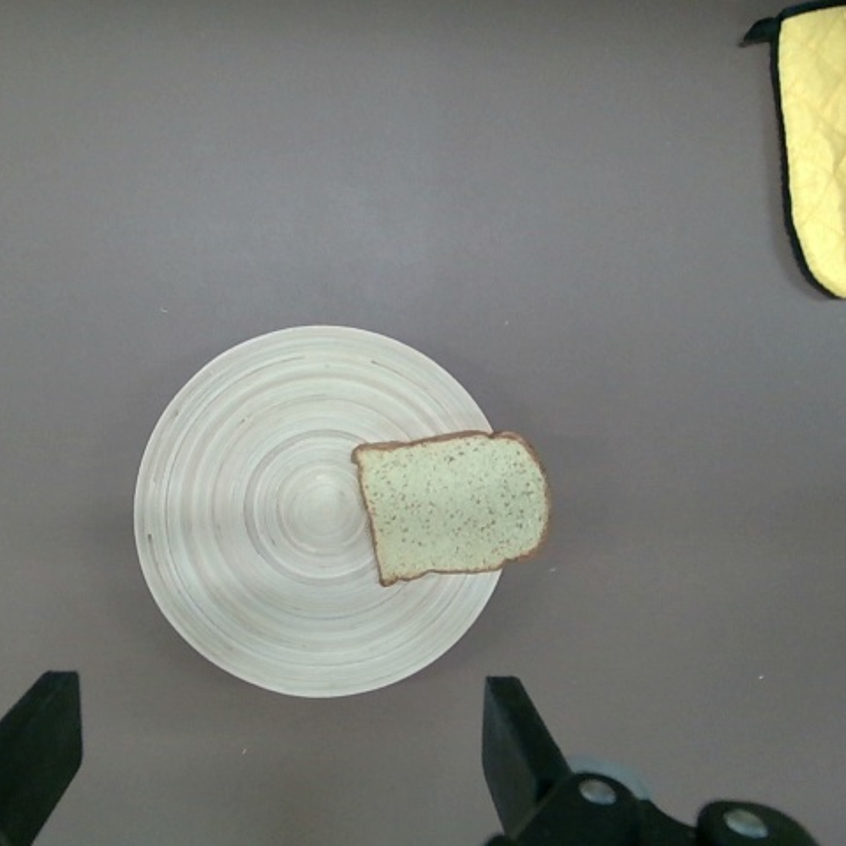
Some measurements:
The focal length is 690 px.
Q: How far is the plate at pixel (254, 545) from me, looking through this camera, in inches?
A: Estimated at 22.4 inches.
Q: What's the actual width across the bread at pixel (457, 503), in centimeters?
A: Close to 13.8 centimeters.
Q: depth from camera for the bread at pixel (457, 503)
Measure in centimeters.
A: 52.7 centimeters from the camera.
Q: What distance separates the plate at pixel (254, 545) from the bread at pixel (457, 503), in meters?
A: About 0.171 meters, straight-line.
